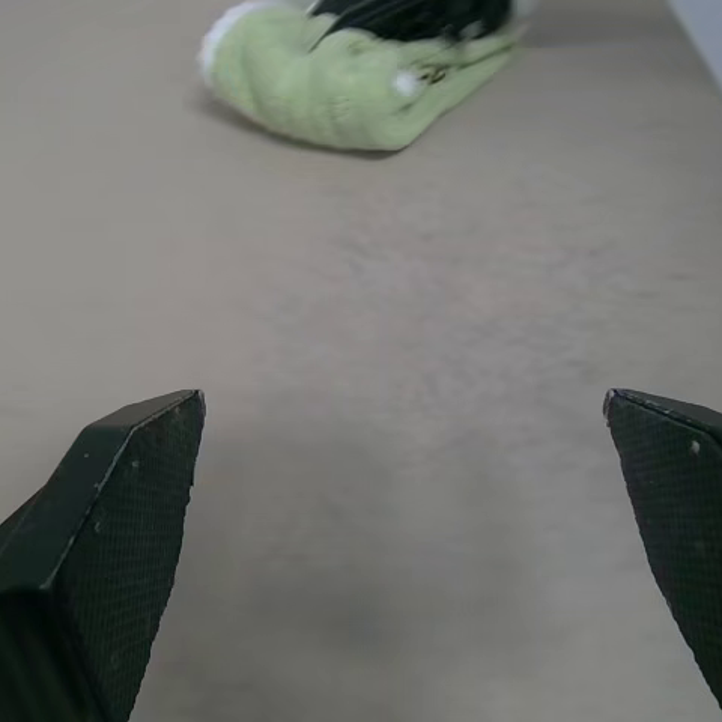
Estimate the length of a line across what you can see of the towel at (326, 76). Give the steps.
True size ≈ 13.6 cm
Endpoints: (200, 63), (471, 93)
Apparent size = √((471 - 200)² + (93 - 63)²) = 273 px
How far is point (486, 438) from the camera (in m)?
0.18
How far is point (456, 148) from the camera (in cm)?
27.5
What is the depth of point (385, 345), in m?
0.20
